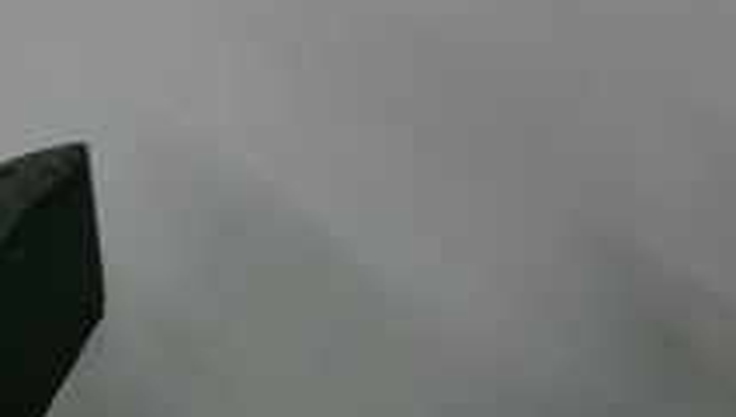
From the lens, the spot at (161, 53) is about 125 mm away.
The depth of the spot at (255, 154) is 123 mm.
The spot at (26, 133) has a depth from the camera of 124 mm.
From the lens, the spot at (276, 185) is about 122 mm away.
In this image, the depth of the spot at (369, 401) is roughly 114 mm.
